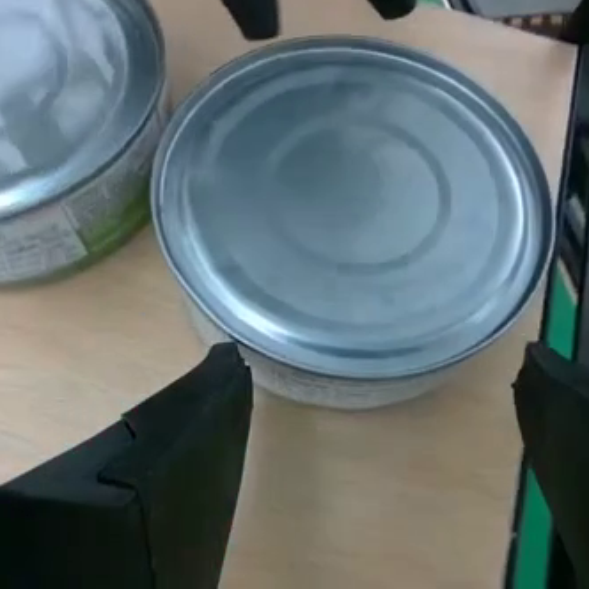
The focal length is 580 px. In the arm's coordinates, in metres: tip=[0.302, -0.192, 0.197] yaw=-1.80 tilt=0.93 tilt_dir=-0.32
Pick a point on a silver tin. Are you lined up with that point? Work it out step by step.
Silver tin: pixel (350, 217)
Going straight down, the gripper lands at: (381, 375)
Error right in the image ≈ -0.006 m
Error up in the image ≈ 0.031 m
Image right, in the arm's axes = (cos(yaw), sin(yaw)) = (cos(-1.80), sin(-1.80)) = (-0.227, -0.974)
Image up, in the arm's axes = (-sin(yaw), cos(yaw)) = (0.974, -0.227)
Move = error right × image right + error up × image up = -0.006 × (-0.227, -0.974) + 0.031 × (0.974, -0.227) = (0.032, -0.001) m
Target = tip + move = (0.302, -0.192) + (0.032, -0.001) = (0.334, -0.193) m
Length of the move = √(0.032² + (-0.001)²) = 0.032 m
Lined up (within 0.02 m)? 0.032 ≥ 0.02, so no
